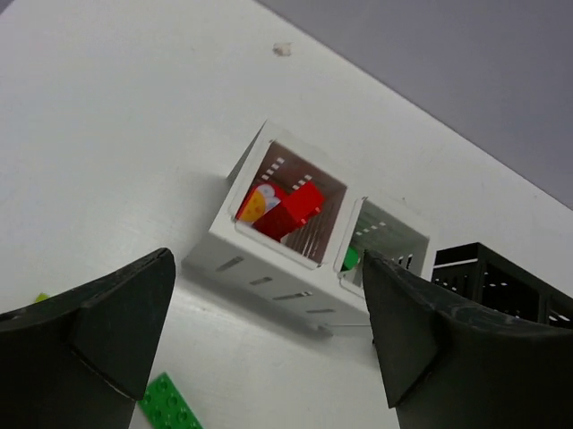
To bring the small green lego at x=164, y=407 toward the red lego at x=297, y=207, should the gripper drag it rightward in the image?
yes
Knock the red lego at x=297, y=207 into the small green lego at x=164, y=407: which way does the small green lego at x=164, y=407 go on camera, left or right?
left
